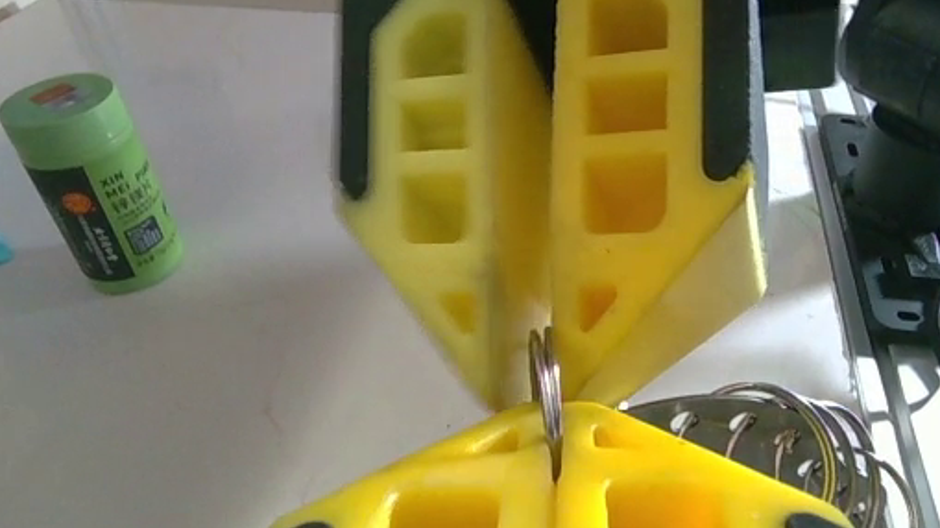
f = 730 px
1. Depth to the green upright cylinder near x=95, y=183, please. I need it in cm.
34.1cm.
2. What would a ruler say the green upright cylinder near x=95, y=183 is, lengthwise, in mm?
114mm.
